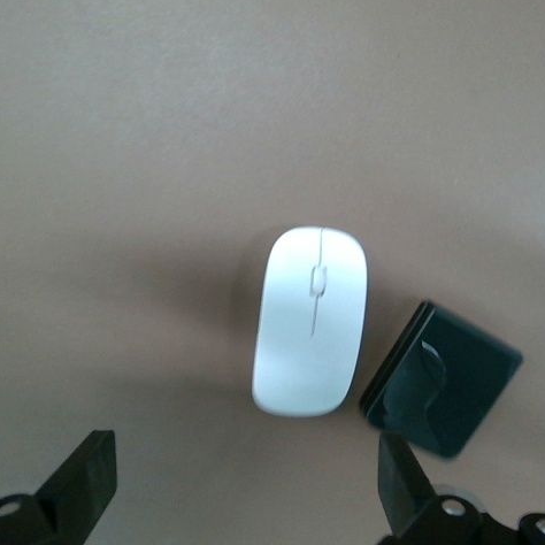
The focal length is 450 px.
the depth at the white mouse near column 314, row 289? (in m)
approx. 0.252 m
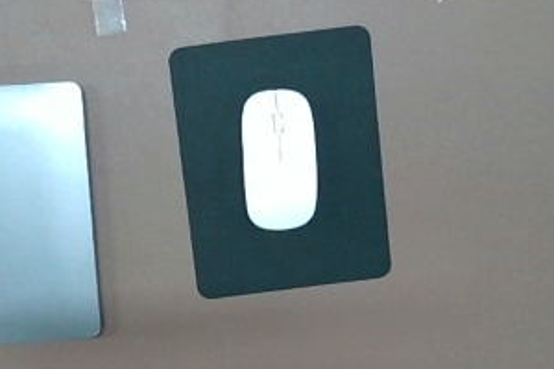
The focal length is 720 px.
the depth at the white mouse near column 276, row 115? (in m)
approx. 0.584 m
